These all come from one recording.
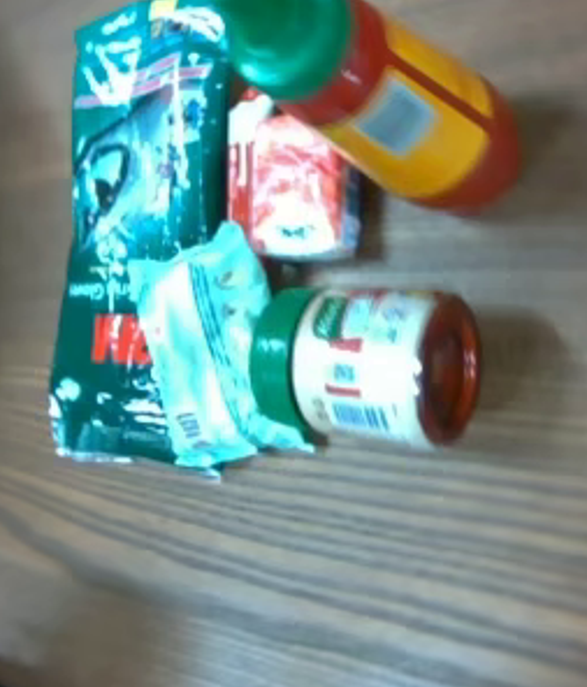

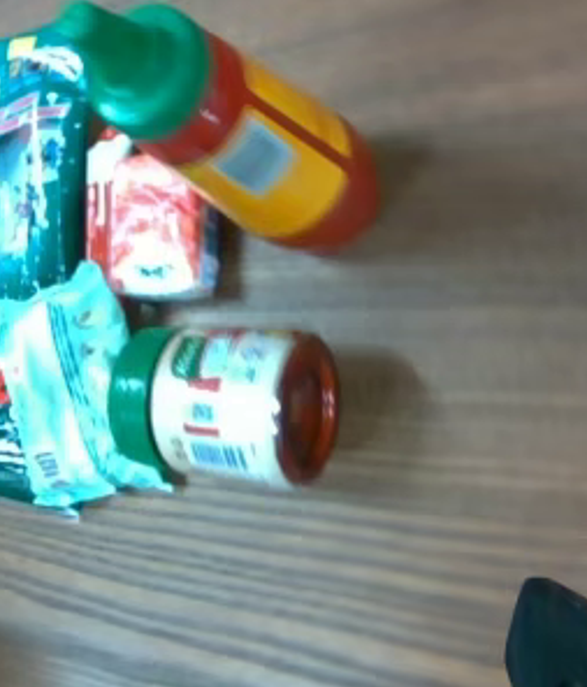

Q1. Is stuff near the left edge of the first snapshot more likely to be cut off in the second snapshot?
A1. yes

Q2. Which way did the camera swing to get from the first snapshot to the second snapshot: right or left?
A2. right

